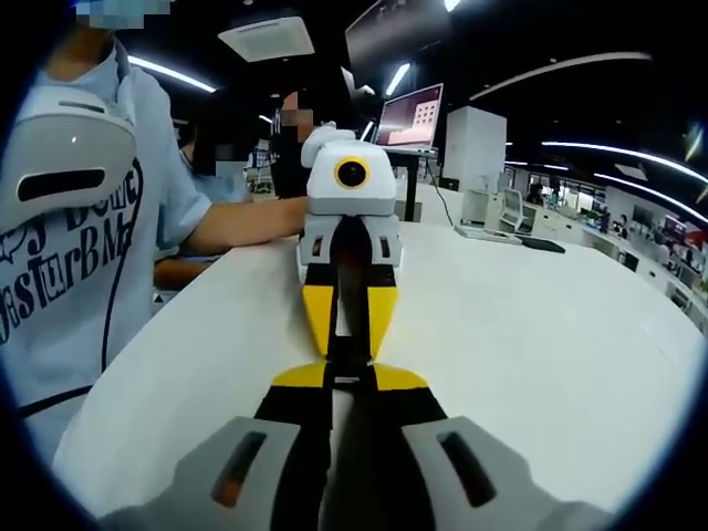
Question: What's the camera depth reading for the buckle near (351, 354)? Roughly is fine.
Answer: 13 centimeters.

Question: How far away from the viewer does the lit monitor near (409, 117) sit? Roughly is fine.
Answer: 65 centimeters.

Question: Between the lit monitor near (409, 117) and the buckle near (351, 354), what's the distance? Roughly is fine.
Answer: 78 centimeters.

Question: Which is closer: the point at (539, 175), the point at (519, 423)?
Answer: The point at (519, 423).

Question: Depth of the point at (197, 407) from the viewer? Roughly is fine.
Answer: 8 centimeters.

Question: Looking at this photo, what's the depth of the point at (470, 184)? Roughly is fine.
Answer: 384 centimeters.

Question: Let me know the depth of the point at (500, 266). Roughly is fine.
Answer: 30 centimeters.

Question: Pick the nearer of the point at (408, 222) and the point at (487, 148).
Answer: The point at (408, 222).

